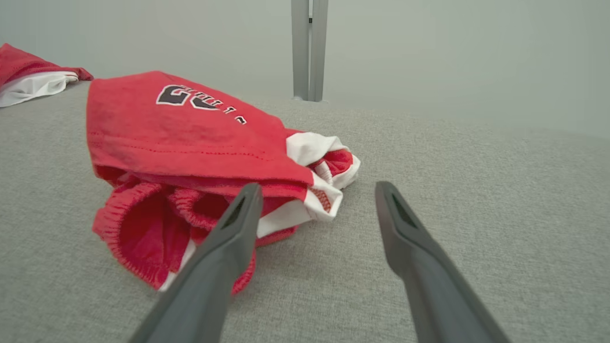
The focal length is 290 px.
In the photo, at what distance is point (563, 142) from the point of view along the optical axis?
1.083 ft

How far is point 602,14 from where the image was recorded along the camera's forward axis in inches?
19.01

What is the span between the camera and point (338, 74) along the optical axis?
659 millimetres

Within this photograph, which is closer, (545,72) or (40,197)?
(40,197)

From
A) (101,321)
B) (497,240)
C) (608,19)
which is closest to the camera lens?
(101,321)

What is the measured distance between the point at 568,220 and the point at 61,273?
1.217 ft

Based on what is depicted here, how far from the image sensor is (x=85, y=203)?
0.739 feet

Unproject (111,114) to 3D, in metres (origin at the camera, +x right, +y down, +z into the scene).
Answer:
(-0.111, -0.033, 0.163)

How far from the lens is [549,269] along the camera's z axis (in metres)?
0.186

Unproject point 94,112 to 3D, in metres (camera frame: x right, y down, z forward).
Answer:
(-0.122, -0.034, 0.165)

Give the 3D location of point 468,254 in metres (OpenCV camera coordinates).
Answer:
(0.112, 0.057, 0.194)

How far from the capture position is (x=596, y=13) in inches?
19.09

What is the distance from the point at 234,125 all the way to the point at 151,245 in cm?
8.2

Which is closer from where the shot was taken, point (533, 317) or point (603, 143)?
point (533, 317)

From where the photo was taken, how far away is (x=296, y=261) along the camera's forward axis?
18.8 cm

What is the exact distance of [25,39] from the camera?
78.6 cm

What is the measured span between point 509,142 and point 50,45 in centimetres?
110.6

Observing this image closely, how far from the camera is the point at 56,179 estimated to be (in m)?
0.248

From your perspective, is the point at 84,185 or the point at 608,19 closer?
the point at 84,185

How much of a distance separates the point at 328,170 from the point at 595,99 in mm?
711

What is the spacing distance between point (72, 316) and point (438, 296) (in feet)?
0.649

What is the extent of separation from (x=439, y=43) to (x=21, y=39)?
1.118m

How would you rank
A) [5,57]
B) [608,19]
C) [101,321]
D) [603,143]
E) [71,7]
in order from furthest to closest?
[71,7]
[608,19]
[5,57]
[603,143]
[101,321]
